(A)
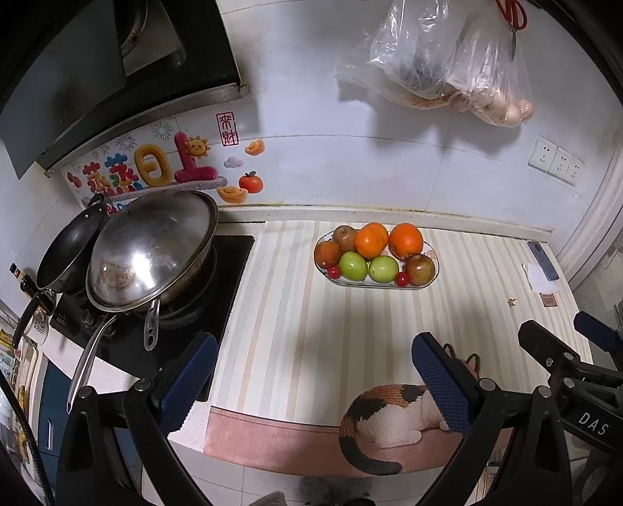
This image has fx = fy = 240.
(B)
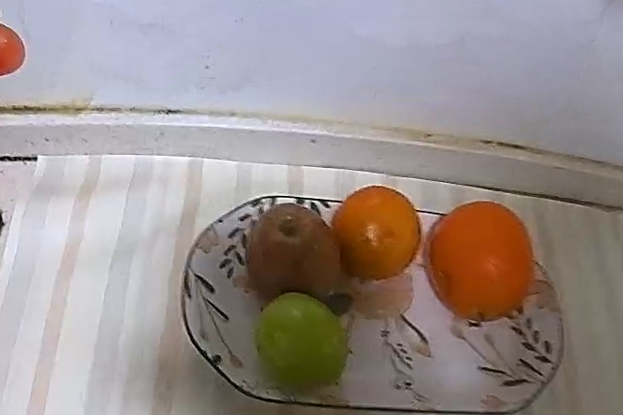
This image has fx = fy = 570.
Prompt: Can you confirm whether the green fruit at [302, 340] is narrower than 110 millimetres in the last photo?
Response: Yes.

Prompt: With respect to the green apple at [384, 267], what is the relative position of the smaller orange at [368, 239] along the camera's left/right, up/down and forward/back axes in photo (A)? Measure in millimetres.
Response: Left: 30 millimetres, then up: 54 millimetres, then forward: 2 millimetres.

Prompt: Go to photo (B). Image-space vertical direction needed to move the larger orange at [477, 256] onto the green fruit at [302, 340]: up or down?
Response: Down.

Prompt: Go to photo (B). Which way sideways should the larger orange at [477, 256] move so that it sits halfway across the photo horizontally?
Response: Left.

